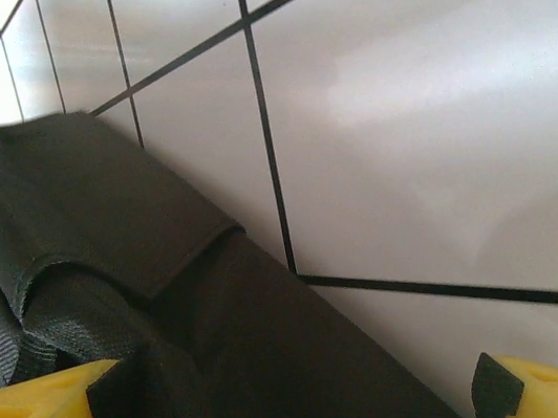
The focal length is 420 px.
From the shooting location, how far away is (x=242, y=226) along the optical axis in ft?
0.59

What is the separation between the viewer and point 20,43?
0.34 meters

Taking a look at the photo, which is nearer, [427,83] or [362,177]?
[427,83]

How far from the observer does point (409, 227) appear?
126 millimetres

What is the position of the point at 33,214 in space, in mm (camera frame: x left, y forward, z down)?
(91, 155, 2)

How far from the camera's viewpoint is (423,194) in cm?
12.0

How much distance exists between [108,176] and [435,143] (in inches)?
5.62

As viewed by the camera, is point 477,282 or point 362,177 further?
point 362,177

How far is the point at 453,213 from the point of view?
115 millimetres

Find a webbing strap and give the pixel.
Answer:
[5, 317]

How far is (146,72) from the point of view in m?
0.21

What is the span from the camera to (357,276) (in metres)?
0.14

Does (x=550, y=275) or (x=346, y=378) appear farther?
(x=346, y=378)

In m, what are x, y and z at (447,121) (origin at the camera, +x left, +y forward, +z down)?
(-0.046, 0.112, -0.024)

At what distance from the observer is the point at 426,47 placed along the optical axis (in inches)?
4.41

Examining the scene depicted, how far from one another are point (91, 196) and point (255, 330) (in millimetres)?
92

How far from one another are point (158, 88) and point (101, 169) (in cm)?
4.9

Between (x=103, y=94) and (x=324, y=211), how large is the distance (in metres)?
0.17
